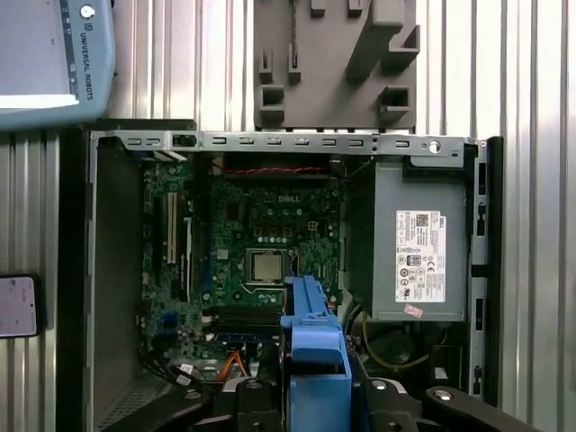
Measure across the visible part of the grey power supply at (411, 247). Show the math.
Real size ≈ 12.8 cm
Edges: (411, 319), (413, 168)
Size in the image = √((413 - 411)² + (319 - 168)²) = 151 px
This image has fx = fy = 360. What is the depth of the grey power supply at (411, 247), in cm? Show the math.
Depth = focal length · real size / size in the image = 360 · 12.8 / 151 = 30.5 cm
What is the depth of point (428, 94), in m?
0.457
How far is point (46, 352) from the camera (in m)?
0.458
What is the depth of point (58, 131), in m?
0.456
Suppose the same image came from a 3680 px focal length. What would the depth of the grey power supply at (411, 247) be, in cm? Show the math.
Depth = focal length · real size / size in the image = 3680 · 12.8 / 151 = 311.9 cm
